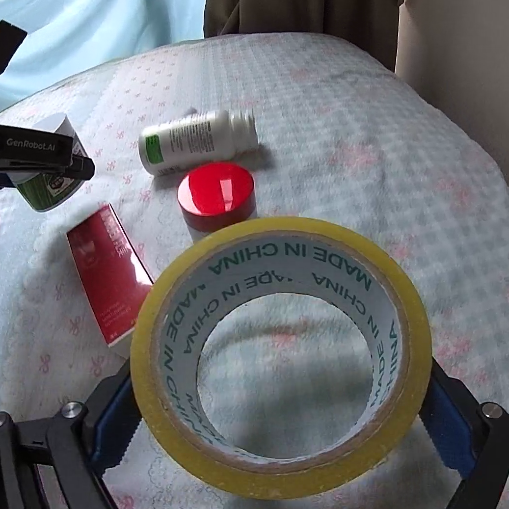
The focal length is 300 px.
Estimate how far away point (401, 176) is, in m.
0.244
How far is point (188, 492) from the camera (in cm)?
11.7
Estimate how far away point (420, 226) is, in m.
0.212
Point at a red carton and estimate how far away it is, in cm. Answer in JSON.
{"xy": [117, 284], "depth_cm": 15.4}
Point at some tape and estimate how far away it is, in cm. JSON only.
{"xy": [250, 260], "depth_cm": 11.2}
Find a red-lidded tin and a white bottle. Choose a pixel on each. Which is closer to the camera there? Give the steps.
Red-lidded tin: pixel (215, 193), depth ≈ 18.9 cm
White bottle: pixel (193, 140), depth ≈ 23.3 cm
Depths: 18.9 < 23.3
Closer to the camera: red-lidded tin
